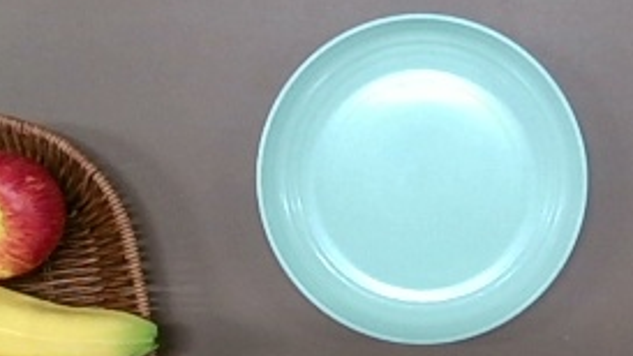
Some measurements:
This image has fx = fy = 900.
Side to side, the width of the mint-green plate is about 0.197 metres.
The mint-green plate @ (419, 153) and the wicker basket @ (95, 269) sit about 0.219 metres from each other.
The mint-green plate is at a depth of 0.555 metres.
